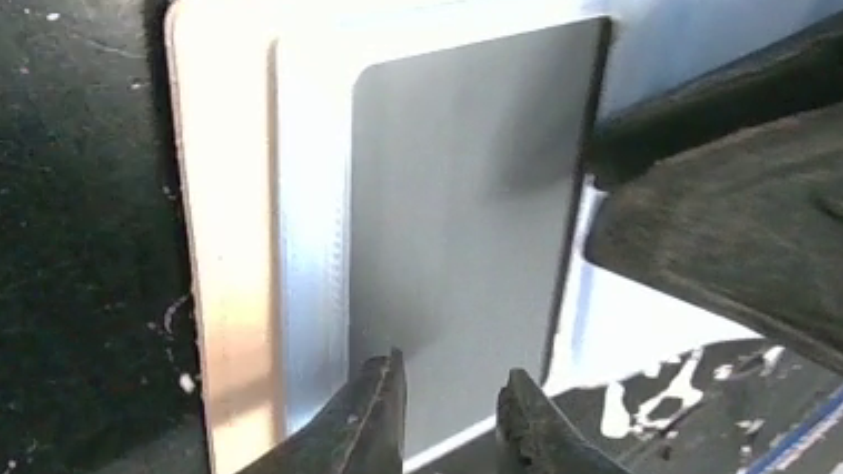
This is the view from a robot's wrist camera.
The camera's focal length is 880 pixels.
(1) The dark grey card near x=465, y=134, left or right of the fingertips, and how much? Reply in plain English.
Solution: For the dark grey card: 0.003 m right.
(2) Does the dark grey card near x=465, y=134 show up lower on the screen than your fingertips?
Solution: No.
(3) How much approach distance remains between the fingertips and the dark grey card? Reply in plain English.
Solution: Looks like 0.028 m.
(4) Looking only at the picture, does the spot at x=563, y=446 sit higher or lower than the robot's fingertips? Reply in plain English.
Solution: In the picture, the spot at x=563, y=446 appears lower than the robot's fingertips.
